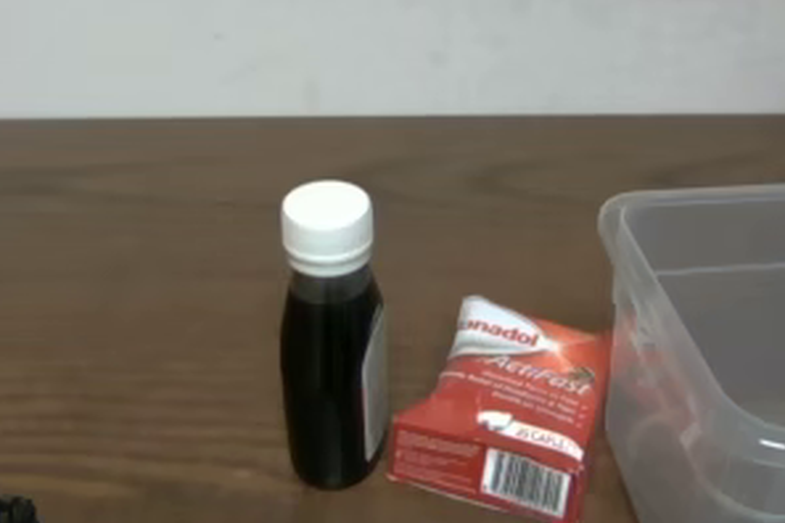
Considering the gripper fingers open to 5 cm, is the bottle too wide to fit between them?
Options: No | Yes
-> No
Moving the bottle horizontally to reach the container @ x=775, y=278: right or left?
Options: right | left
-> right
